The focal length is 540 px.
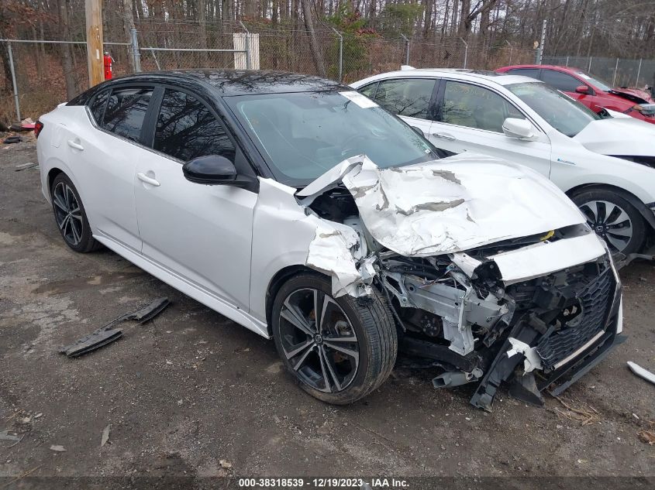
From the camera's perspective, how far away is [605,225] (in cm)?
486

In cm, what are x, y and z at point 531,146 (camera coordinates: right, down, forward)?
(201, -97, 529)

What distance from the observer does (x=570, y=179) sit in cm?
503

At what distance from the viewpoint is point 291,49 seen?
45.8 ft

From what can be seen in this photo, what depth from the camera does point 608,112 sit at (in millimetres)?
6445

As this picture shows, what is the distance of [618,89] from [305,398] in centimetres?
1146

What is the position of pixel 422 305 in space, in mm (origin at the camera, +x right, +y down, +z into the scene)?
(492, 312, 2773)

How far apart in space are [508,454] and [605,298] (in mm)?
1059

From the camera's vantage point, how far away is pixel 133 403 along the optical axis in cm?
300

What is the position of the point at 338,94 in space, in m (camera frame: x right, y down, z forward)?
(0.08, -1.13, 4.05)

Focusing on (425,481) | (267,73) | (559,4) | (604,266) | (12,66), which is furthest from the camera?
(559,4)

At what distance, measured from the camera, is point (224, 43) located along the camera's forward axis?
13242 mm

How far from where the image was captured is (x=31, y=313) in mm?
3957

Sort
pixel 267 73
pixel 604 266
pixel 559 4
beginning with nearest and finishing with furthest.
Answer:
pixel 604 266 < pixel 267 73 < pixel 559 4

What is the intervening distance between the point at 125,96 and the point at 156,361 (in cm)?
219

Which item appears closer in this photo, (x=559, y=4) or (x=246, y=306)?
(x=246, y=306)

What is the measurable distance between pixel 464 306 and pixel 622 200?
2.97m

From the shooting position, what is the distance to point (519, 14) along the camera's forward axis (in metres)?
28.7

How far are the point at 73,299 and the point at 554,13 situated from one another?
34.0 meters

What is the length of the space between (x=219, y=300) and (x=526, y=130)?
11.3 feet

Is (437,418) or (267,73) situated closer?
(437,418)

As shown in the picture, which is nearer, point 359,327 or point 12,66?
point 359,327

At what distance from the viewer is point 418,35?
2056cm
